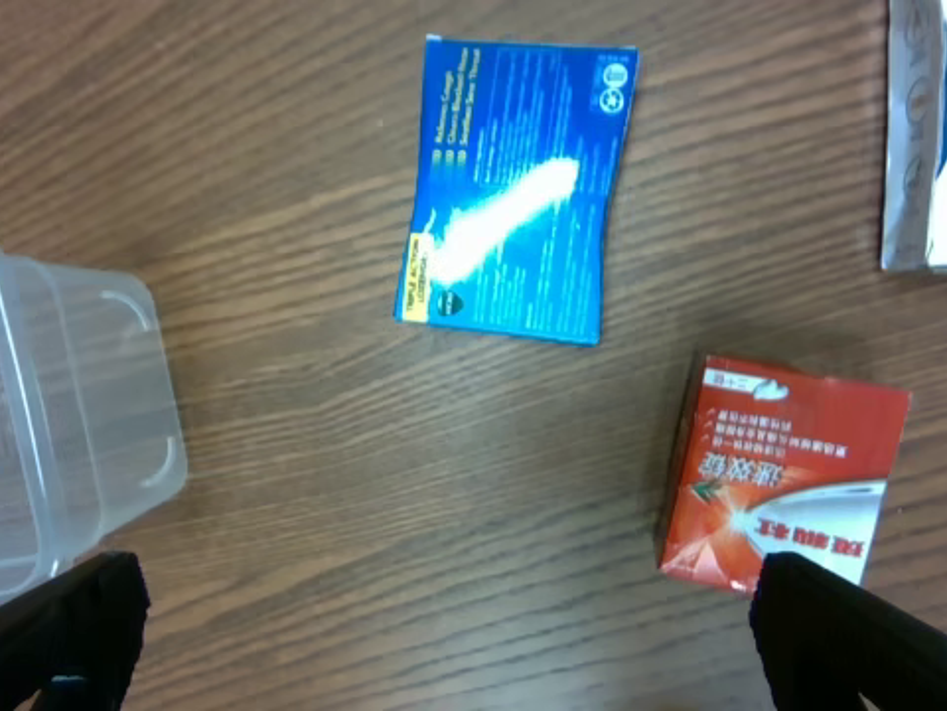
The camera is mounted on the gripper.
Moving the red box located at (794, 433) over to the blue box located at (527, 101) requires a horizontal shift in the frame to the left.
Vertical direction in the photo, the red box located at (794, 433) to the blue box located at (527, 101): up.
